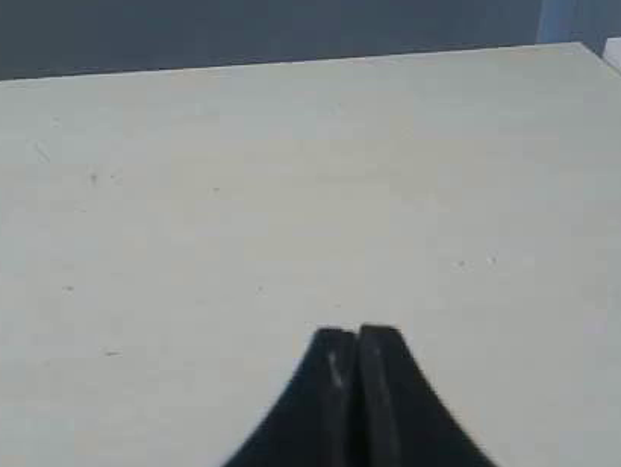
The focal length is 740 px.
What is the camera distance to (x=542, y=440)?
12.88 inches

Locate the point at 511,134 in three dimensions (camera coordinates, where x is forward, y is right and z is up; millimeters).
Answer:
(539, 148, 73)

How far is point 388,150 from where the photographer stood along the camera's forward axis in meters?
0.528

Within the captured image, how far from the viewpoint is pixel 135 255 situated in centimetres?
44.5

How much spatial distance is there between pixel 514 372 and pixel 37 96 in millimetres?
448

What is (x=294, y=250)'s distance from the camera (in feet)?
1.448

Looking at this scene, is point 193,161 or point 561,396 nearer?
point 561,396

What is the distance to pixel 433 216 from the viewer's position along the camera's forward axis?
0.462 m

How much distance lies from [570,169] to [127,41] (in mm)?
516

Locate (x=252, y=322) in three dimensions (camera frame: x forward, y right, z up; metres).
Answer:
(0.395, -0.030, -0.046)

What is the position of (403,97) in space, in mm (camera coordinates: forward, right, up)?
(594, 75, 110)

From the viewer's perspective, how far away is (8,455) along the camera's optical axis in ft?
1.107

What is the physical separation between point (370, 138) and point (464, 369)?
0.228 meters

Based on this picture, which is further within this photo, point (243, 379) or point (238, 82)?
point (238, 82)

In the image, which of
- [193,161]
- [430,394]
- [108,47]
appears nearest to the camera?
[430,394]

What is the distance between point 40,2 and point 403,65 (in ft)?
1.316

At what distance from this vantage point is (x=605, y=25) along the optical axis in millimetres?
835

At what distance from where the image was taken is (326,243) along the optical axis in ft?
1.461

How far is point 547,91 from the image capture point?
1.945 ft

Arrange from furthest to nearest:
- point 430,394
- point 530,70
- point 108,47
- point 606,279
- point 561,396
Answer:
1. point 108,47
2. point 530,70
3. point 606,279
4. point 561,396
5. point 430,394

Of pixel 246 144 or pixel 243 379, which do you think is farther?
pixel 246 144

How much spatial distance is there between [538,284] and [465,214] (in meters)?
0.074
